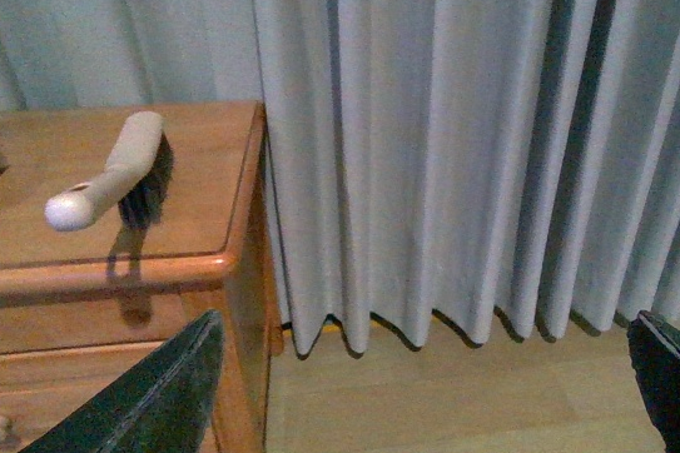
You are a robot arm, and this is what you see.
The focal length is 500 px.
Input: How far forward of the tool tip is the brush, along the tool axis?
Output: 270 mm
